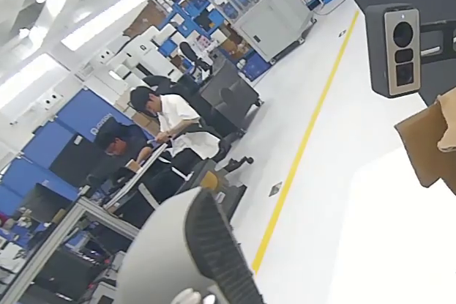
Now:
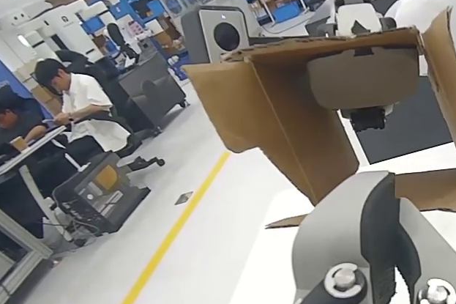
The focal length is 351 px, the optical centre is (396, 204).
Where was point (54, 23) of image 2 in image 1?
[135, 53]
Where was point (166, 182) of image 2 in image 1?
[258, 177]
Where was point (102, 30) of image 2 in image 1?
[176, 50]
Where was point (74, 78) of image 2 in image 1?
[163, 99]
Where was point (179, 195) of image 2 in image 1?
[271, 187]
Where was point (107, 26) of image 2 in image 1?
[180, 45]
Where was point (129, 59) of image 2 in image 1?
[205, 72]
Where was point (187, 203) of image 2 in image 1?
[279, 193]
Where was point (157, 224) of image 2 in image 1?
[258, 216]
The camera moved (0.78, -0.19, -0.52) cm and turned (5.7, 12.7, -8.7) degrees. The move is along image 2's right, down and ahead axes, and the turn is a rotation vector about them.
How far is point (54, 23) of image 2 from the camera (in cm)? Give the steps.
Same point in image 1: (135, 53)
Lens distortion: too large to triangulate
Depth ≈ 311.2 cm
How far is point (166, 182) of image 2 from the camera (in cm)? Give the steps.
Same point in image 1: (258, 177)
Lens distortion: too large to triangulate
Depth ≈ 277.3 cm
